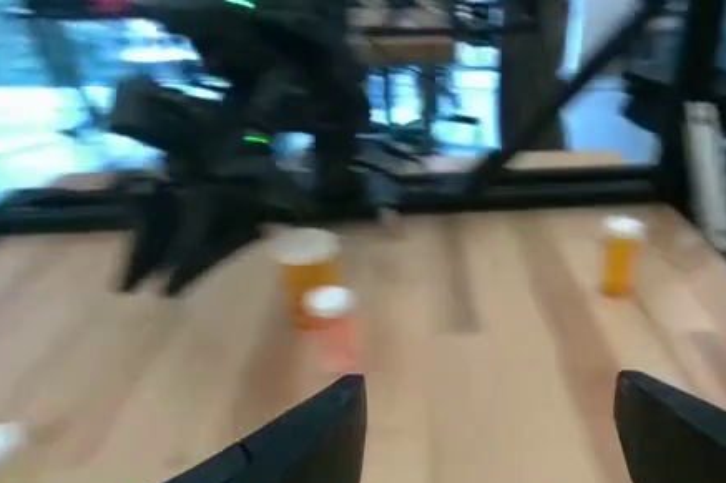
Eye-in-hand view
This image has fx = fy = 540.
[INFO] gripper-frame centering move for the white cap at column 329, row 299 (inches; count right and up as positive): [-3.2, -2.2]
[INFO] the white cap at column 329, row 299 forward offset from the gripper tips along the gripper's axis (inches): 8.7
